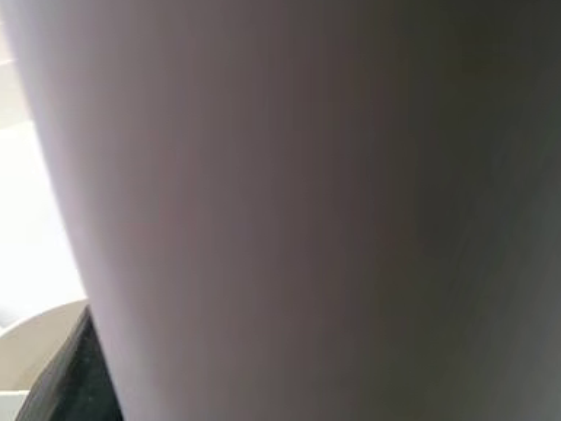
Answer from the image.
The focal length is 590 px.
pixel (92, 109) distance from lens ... 1.8 inches
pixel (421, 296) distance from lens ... 1.9 inches
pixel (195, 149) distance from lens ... 1.7 inches
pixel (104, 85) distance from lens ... 1.7 inches
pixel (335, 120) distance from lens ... 1.6 inches
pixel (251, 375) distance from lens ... 2.2 inches
